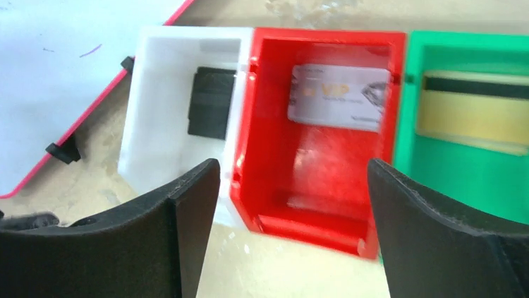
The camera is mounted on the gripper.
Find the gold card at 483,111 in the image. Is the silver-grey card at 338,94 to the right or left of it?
Left
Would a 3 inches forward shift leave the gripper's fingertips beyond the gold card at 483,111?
No
